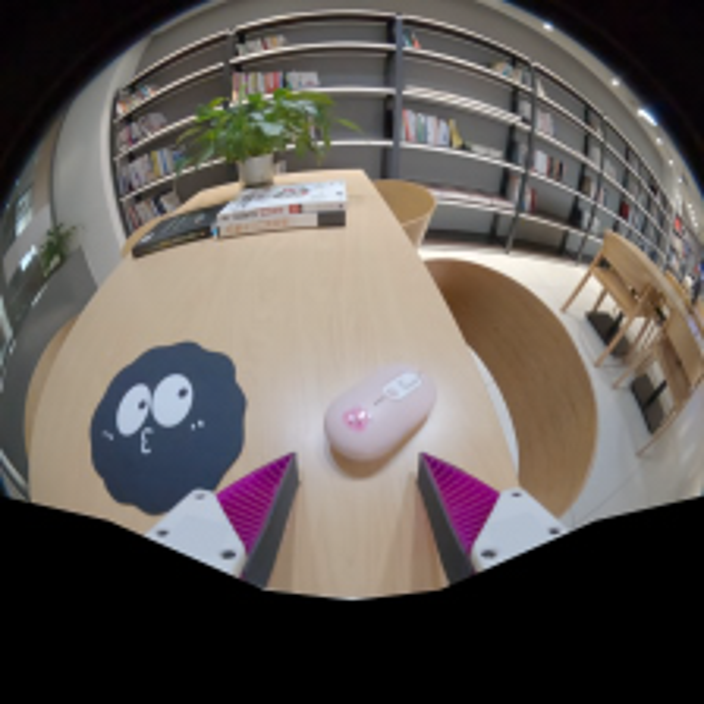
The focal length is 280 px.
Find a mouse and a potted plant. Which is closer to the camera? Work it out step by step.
Mouse: pixel (378, 413), depth ~ 19.2 cm
Potted plant: pixel (246, 133), depth ~ 44.4 cm
Depths: 19.2 < 44.4
Closer to the camera: mouse
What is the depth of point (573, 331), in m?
1.45
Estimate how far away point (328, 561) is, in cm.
14.9
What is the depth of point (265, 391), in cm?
24.6
